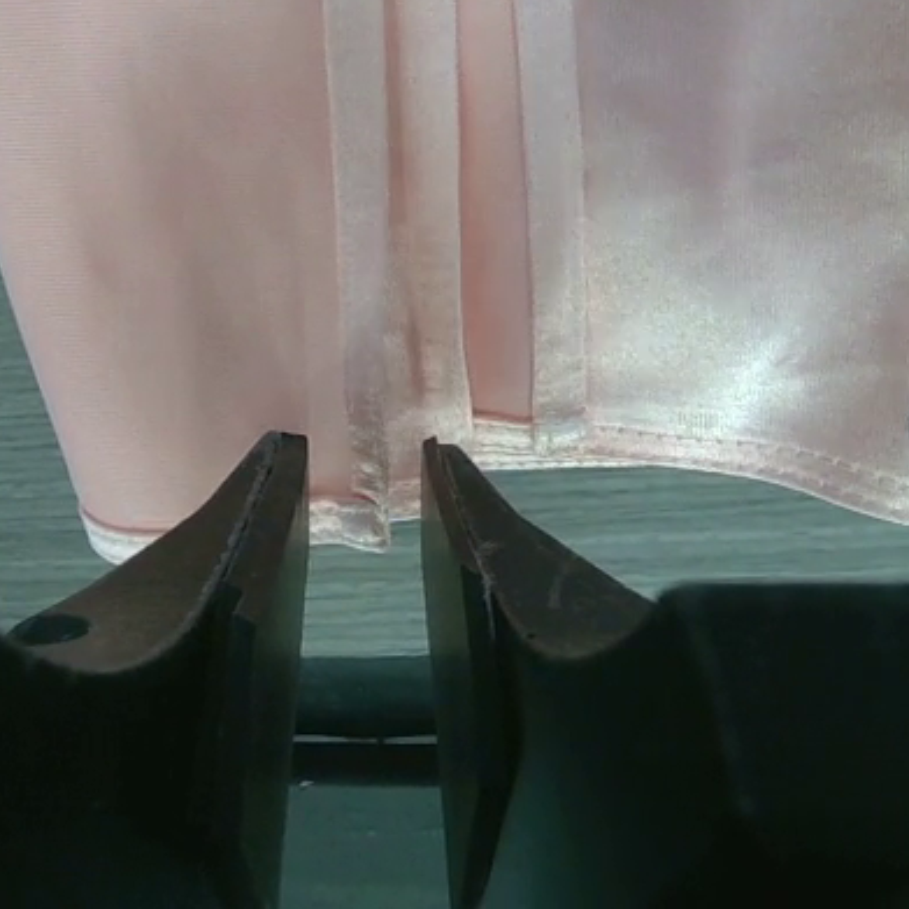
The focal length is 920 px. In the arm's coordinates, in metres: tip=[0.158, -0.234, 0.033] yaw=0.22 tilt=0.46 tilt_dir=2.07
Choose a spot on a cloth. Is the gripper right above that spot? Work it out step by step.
Cloth: pixel (531, 129)
Going straight down, the gripper lands at: (366, 446)
Gap right in the image ≈ 0.023 m
Gap up in the image ≈ 0.054 m
Image right, in the arm's axes = (cos(yaw), sin(yaw)) = (cos(0.22), sin(0.22)) = (0.976, 0.218)
Image up, in the arm's axes = (-sin(yaw), cos(yaw)) = (-0.218, 0.976)
Move = gap right * image right + gap up * image up = 0.023 * (0.976, 0.218) + 0.054 * (-0.218, 0.976) = (0.011, 0.058) m
Target = tip + move = (0.158, -0.234) + (0.011, 0.058) = (0.169, -0.176) m
Length of the move = sqrt(0.011^2 + 0.058^2) = 0.059 m
Lined up (within 0.02 m)? 0.059 >= 0.02, so no
